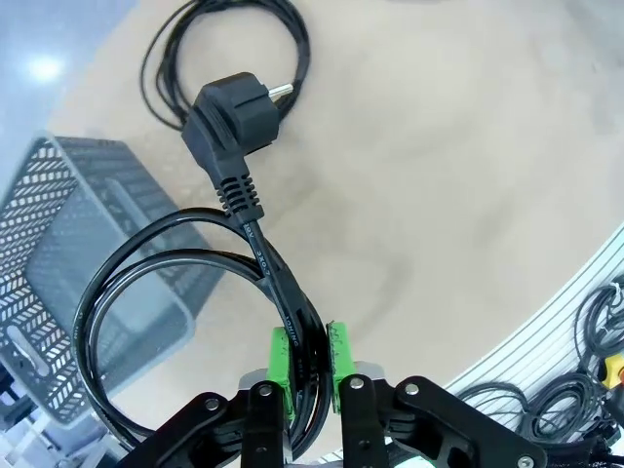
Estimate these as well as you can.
Input: In this picture, how far from the camera is the basket located at (59, 201)?
Output: 13.9 in
Input: Checking: how far is the spot at pixel (522, 288) from my camera right now?
Output: 14.7 in
Input: Verify: the spot at pixel (145, 71) has smaller depth from the camera than the spot at pixel (215, 343).
Output: yes
Input: What margin of depth does the spot at pixel (591, 169) have over the spot at pixel (246, 412)?
Output: 9.2 in
Input: Distance from the spot at pixel (119, 173) to the basket located at (59, 201)?
Output: 5.5 in
